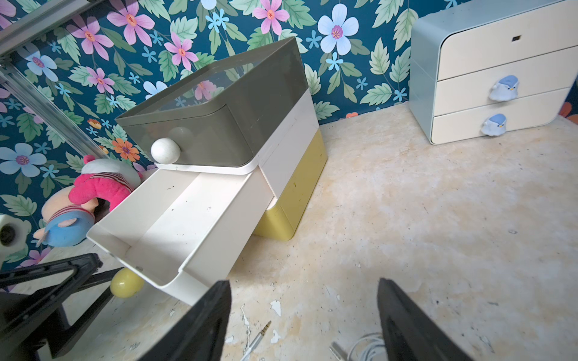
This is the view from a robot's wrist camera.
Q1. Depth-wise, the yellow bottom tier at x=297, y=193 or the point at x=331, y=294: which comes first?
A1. the point at x=331, y=294

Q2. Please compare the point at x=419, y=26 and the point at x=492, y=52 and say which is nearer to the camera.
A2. the point at x=492, y=52

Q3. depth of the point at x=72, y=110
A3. ~0.614 m

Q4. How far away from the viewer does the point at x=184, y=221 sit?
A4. ~0.289 m

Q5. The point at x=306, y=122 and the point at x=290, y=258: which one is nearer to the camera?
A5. the point at x=290, y=258

